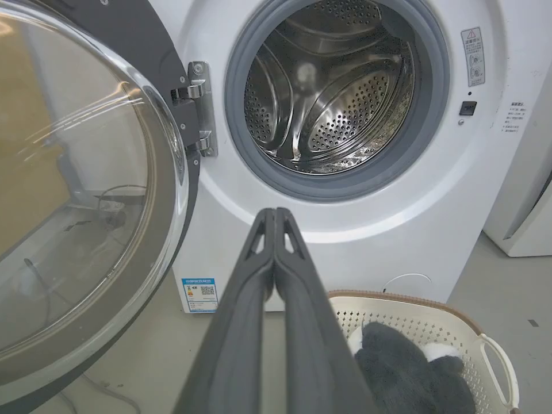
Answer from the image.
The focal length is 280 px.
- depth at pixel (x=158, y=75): 31.0 cm
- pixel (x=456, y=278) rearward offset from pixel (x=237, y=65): 20.7 cm
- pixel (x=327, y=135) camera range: 81.5 cm
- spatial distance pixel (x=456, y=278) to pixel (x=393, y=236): 20.6 cm
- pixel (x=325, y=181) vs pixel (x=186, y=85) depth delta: 15.2 cm
